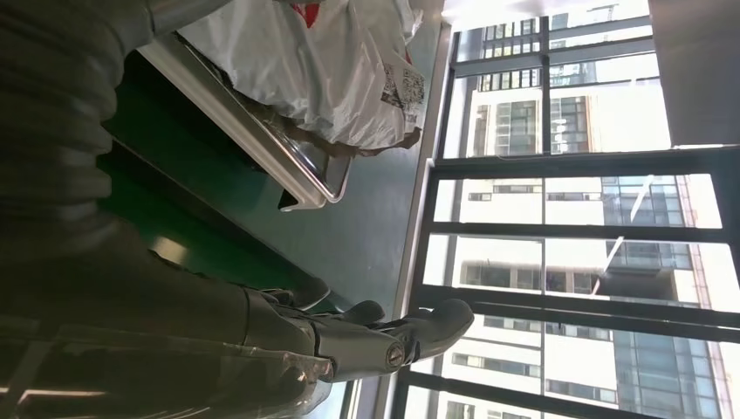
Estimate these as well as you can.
camera range to pixel 160,157: 16.8 centimetres
pixel 181,70 z distance from camera: 13.1 centimetres
depth reading for pixel 681,55: 190.0 centimetres
